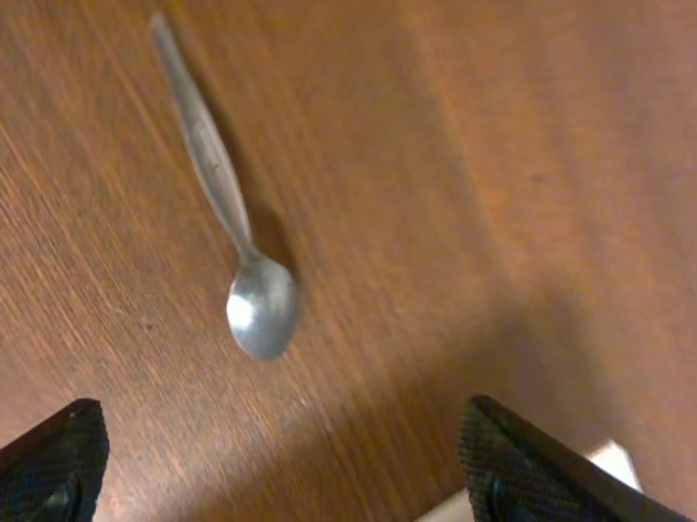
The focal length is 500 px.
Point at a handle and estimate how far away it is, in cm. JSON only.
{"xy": [201, 136], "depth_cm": 18.2}
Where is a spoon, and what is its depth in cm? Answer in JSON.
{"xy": [262, 302], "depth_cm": 18.4}
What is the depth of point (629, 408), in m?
0.236
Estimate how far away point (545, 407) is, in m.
0.226
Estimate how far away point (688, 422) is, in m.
0.244
